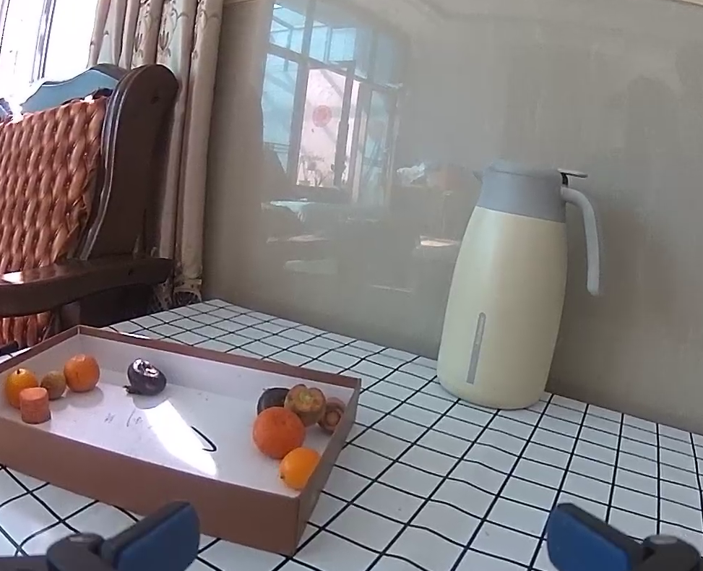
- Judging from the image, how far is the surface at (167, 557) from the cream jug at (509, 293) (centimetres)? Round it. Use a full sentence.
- The actual distance between the surface at (167, 557) and the cream jug at (509, 293) is close to 50 cm.
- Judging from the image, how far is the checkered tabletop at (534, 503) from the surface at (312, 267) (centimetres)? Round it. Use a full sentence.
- The actual distance between the checkered tabletop at (534, 503) and the surface at (312, 267) is close to 53 cm.
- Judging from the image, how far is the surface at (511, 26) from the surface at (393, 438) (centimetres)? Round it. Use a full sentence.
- The actual distance between the surface at (511, 26) and the surface at (393, 438) is close to 55 cm.
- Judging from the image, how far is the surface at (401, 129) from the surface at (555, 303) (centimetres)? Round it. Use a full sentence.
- The actual distance between the surface at (401, 129) and the surface at (555, 303) is close to 34 cm.
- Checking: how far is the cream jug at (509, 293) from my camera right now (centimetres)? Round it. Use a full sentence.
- The cream jug at (509, 293) has a depth from the camera of 55 cm.
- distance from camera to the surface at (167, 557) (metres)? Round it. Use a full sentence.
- The camera is separated from the surface at (167, 557) by 0.10 m.
